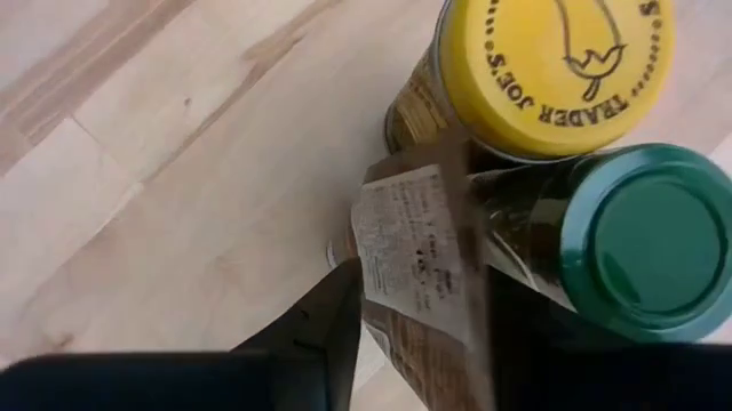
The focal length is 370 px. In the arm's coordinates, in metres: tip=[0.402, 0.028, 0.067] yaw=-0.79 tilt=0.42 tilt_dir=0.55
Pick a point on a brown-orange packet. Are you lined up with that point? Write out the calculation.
Brown-orange packet: at (418, 251)
Going straight down, the gripper lands at: (402, 270)
Error right in the image ≈ 0.000 m
Error up in the image ≈ 0.007 m
Image right, in the arm's axes = (cos(yaw), sin(yaw)) = (cos(-0.79), sin(-0.79)) = (0.704, -0.710)
Image up, in the arm's axes = (-sin(yaw), cos(yaw)) = (0.710, 0.704)
Move = error right × image right + error up × image up = 0.000 × (0.704, -0.710) + 0.007 × (0.710, 0.704) = (0.005, 0.005) m
New position = tip + move = (0.402, 0.028) + (0.005, 0.005) = (0.407, 0.033) m
Length of the move = √(0.005² + 0.005²) = 0.007 m
Lined up (within 0.02 m)? 0.007 < 0.02, so yes
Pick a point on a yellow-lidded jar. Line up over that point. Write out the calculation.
Yellow-lidded jar: at (549, 69)
Going straight down, the gripper lands at: (402, 270)
Error right in the image ≈ 0.022 m
Error up in the image ≈ 0.045 m
Image right, in the arm's axes = (cos(yaw), sin(yaw)) = (cos(-0.79), sin(-0.79)) = (0.704, -0.710)
Image up, in the arm's axes = (-sin(yaw), cos(yaw)) = (0.710, 0.704)
Move = error right × image right + error up × image up = 0.022 × (0.704, -0.710) + 0.045 × (0.710, 0.704) = (0.047, 0.016) m
New position = tip + move = (0.402, 0.028) + (0.047, 0.016) = (0.449, 0.044) m
Length of the move = √(0.047² + 0.016²) = 0.050 m
Lined up before the move (within 0.02 m)? 0.050 ≥ 0.02, so no
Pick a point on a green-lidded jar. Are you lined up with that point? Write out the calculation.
Green-lidded jar: at (646, 233)
Going straight down, the gripper lands at: (402, 270)
Error right in the image ≈ 0.044 m
Error up in the image ≈ 0.012 m
Image right, in the arm's axes = (cos(yaw), sin(yaw)) = (cos(-0.79), sin(-0.79)) = (0.704, -0.710)
Image up, in the arm's axes = (-sin(yaw), cos(yaw)) = (0.710, 0.704)
Move = error right × image right + error up × image up = 0.044 × (0.704, -0.710) + 0.012 × (0.710, 0.704) = (0.039, -0.023) m
New position = tip + move = (0.402, 0.028) + (0.039, -0.023) = (0.441, 0.005) m
Length of the move = √(0.039² + (-0.023)²) = 0.045 m
Lined up (within 0.02 m)? 0.045 ≥ 0.02, so no
